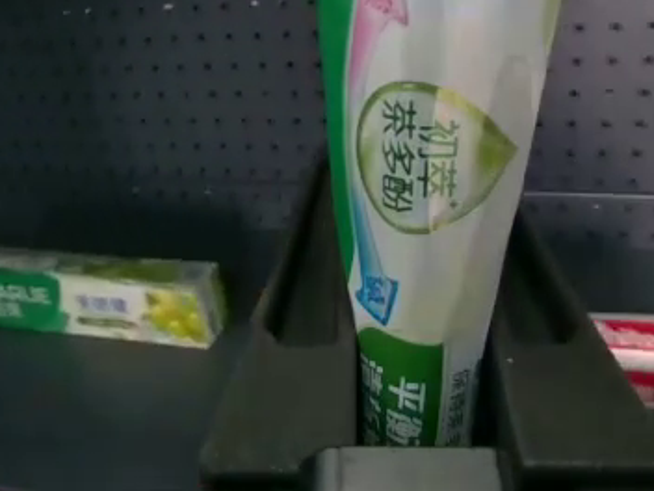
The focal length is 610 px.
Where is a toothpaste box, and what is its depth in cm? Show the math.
Location: (45, 291)
Edge pixels: (80, 334), (86, 254)
Span in the image = sqrt((86 - 80)^2 + (334 - 254)^2) = 80 px
Real span: about 6.6 cm
Distance = focal length * real span / span in the image = 610 * 6.6 / 80 = 50.3 cm
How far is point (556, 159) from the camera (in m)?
0.476
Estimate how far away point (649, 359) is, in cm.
35.6
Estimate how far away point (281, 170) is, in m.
0.543
